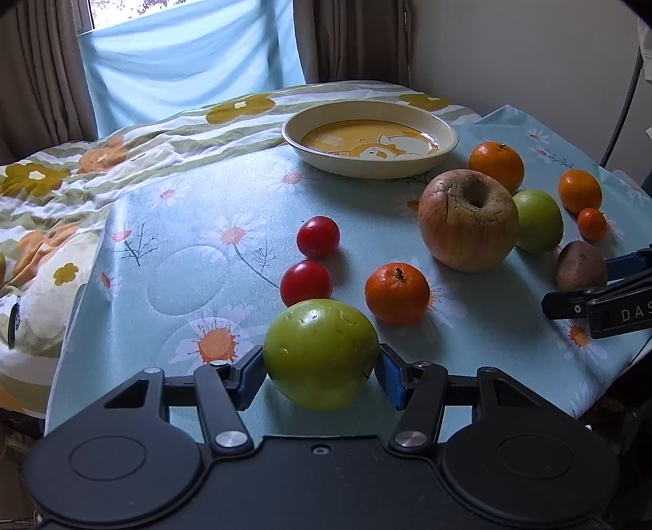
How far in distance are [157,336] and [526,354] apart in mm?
246

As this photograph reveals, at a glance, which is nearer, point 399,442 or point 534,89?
point 399,442

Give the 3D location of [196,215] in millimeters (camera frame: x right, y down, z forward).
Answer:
(-120, -64, 271)

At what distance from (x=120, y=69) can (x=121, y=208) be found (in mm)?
1413

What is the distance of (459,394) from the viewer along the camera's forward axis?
3.57 inches

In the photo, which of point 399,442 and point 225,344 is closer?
point 399,442

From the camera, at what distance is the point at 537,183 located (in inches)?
11.32

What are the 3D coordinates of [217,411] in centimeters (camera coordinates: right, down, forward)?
(-2.8, 3.5, 7.4)

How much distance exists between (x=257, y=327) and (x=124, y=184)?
0.834 meters

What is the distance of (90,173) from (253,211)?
3.329 ft

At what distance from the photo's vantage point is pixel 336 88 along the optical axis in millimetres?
1045

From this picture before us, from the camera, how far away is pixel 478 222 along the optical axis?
0.535ft

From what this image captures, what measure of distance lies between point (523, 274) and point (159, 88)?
1671mm

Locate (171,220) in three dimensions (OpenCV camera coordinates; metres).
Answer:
(-0.148, -0.062, 0.271)

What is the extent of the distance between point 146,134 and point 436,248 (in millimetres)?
1149

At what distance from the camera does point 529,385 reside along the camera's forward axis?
0.477ft

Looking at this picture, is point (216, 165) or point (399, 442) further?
point (216, 165)

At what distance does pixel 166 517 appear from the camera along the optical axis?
36 mm

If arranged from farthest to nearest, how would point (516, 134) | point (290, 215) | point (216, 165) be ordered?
point (516, 134) → point (216, 165) → point (290, 215)

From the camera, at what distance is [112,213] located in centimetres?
28.1

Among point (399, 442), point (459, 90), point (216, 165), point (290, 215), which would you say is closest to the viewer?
point (399, 442)

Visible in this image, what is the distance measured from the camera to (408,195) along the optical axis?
0.884ft

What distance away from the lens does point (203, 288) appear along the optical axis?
21.2 centimetres
